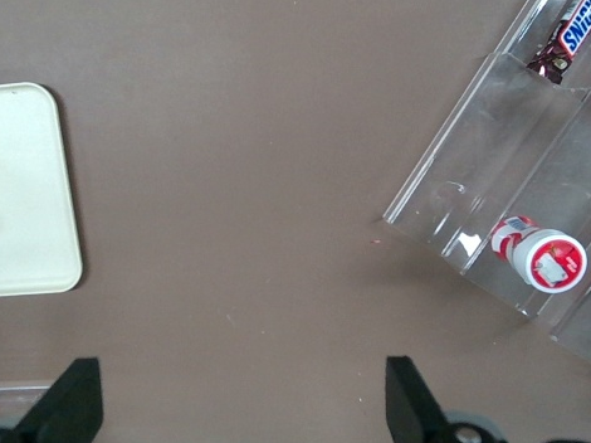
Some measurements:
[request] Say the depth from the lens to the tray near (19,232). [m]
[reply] 0.614 m.
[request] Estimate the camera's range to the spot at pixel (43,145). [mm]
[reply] 588 mm.
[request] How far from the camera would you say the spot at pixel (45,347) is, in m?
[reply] 0.655 m.
